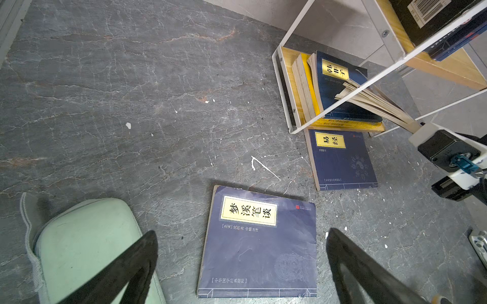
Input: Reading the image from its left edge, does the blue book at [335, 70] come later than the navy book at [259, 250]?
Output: yes
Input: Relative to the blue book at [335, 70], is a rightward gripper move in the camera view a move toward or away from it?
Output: toward
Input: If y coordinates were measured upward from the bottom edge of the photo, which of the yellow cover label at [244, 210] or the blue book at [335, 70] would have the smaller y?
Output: the yellow cover label
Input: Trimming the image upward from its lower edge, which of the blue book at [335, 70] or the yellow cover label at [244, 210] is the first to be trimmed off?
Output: the yellow cover label
